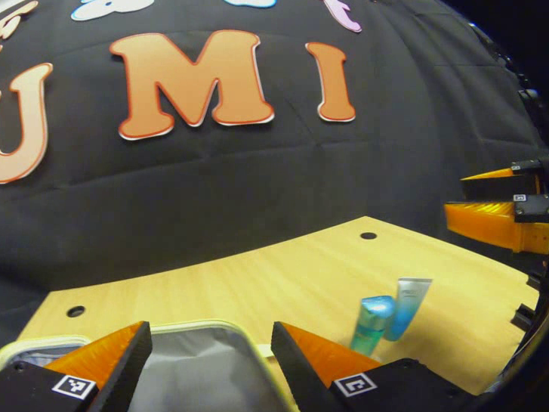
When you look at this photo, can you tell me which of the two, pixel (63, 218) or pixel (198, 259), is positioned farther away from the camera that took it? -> pixel (198, 259)
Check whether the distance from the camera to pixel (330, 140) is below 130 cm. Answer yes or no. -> yes
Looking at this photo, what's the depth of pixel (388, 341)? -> 32.6 cm
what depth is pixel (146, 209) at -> 52.3 cm
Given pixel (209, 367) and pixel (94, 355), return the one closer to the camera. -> pixel (94, 355)
